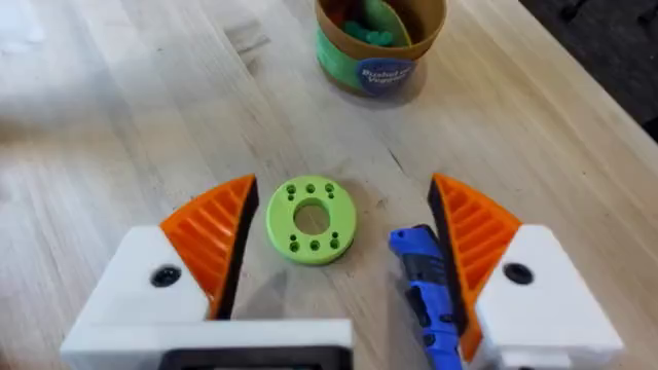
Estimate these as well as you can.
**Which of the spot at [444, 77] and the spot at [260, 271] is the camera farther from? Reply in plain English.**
Out of the spot at [444, 77] and the spot at [260, 271], the one further from the camera is the spot at [444, 77].

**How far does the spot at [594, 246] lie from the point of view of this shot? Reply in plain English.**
From where the picture was taken, the spot at [594, 246] is about 387 millimetres away.

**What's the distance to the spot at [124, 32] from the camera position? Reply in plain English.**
The distance from the camera to the spot at [124, 32] is 437 millimetres.

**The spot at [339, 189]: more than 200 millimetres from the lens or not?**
yes

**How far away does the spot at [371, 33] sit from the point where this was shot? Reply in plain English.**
The range from the camera to the spot at [371, 33] is 403 millimetres.

